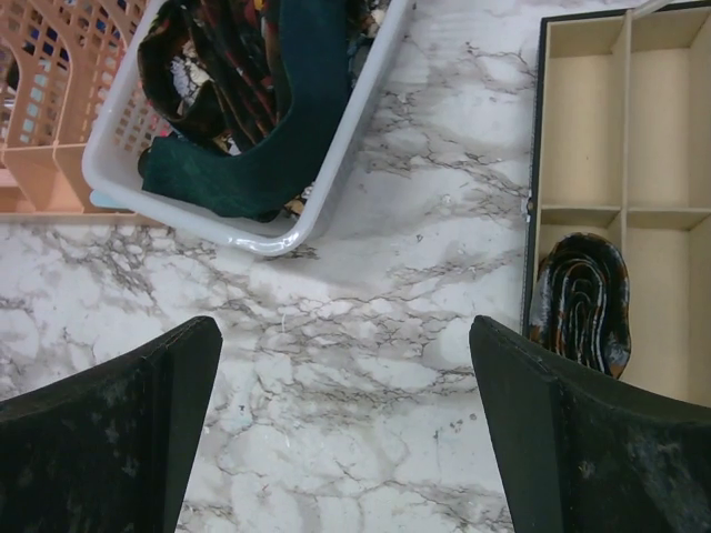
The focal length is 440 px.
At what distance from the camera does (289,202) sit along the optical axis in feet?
1.232

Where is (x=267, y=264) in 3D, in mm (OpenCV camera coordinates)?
(-96, -5, 458)

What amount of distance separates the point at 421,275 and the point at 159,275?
30.2 cm

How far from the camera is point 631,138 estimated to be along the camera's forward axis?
0.360 m

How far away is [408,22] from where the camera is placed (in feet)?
1.513

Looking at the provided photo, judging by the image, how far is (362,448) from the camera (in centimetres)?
39.4

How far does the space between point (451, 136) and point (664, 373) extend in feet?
0.893

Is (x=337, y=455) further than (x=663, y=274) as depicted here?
Yes

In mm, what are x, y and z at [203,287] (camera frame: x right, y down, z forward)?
(-170, 19, 477)

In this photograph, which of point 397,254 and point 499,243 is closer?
point 499,243

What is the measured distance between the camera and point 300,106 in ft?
1.047

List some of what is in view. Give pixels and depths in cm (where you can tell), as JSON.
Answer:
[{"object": "plain dark teal tie", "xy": [278, 133]}, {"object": "white basket", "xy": [222, 228], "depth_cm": 35.7}, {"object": "ties", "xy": [222, 67]}, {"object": "black box", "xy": [581, 111], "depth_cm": 37.9}]

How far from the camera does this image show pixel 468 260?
397 millimetres

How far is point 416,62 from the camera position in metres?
0.450

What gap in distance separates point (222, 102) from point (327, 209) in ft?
0.445

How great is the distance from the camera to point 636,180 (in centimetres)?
35.5

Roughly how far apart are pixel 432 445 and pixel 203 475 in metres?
0.235

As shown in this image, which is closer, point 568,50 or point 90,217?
point 568,50
